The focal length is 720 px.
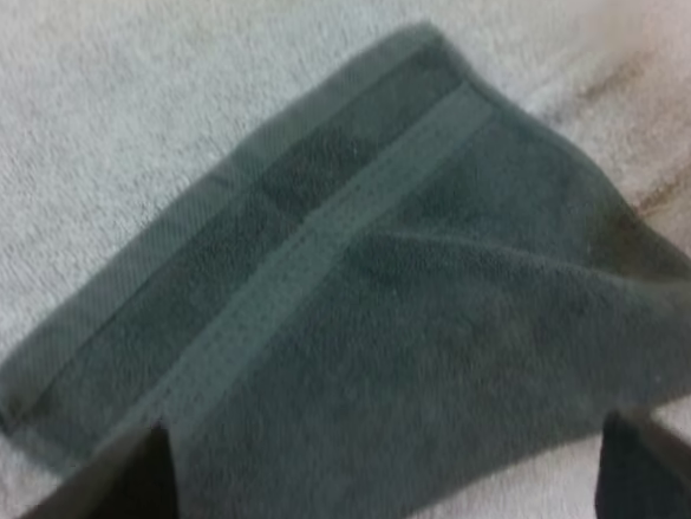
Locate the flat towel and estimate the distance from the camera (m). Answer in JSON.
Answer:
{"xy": [410, 307], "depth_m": 0.325}

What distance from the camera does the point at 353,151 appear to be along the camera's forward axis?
0.351m

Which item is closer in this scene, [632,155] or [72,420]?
[72,420]

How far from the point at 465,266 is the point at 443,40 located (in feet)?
0.448

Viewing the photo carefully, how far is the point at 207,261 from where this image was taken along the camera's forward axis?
0.306 metres

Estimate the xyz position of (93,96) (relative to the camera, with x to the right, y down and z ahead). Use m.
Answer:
(-0.110, -0.071, 0.321)

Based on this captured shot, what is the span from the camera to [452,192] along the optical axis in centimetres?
35.8

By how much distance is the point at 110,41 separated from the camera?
0.334 m

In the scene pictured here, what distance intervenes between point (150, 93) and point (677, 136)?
0.993 feet

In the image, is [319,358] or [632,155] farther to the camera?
[632,155]

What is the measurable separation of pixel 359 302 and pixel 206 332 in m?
0.068

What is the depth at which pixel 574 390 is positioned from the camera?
329mm

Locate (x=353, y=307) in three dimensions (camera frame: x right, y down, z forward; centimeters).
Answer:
(0.4, 2.1, 31.5)

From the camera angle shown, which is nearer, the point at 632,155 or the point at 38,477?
the point at 38,477

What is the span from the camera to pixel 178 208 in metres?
0.311

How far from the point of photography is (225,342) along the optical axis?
29.3cm

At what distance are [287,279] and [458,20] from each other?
0.196 meters

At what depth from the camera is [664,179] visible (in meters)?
0.412
